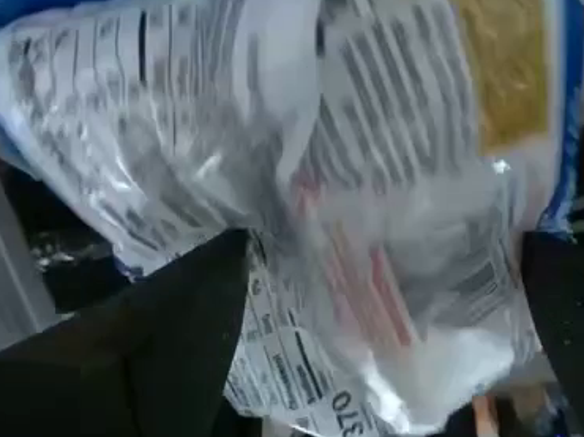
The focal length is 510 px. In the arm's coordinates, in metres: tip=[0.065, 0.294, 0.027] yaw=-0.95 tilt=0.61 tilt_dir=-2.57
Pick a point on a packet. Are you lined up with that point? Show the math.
Packet: at (349, 115)
Where the gripper would land if it went straight down: (390, 255)
Error right in the picture ≈ -0.009 m
Error up in the picture ≈ 0.030 m
Picture right, in the arm's axes = (cos(yaw), sin(yaw)) = (cos(-0.95), sin(-0.95)) = (0.582, -0.813)
Picture up, in the arm's axes = (-sin(yaw), cos(yaw)) = (0.813, 0.582)
Move = error right × picture right + error up × picture up = -0.009 × (0.582, -0.813) + 0.030 × (0.813, 0.582) = (0.019, 0.025) m
Target = tip + move = (0.065, 0.294) + (0.019, 0.025) = (0.084, 0.319) m
Distance to move = √(0.019² + 0.025²) = 0.031 m
Lined up (within 0.02 m)? 0.031 ≥ 0.02, so no
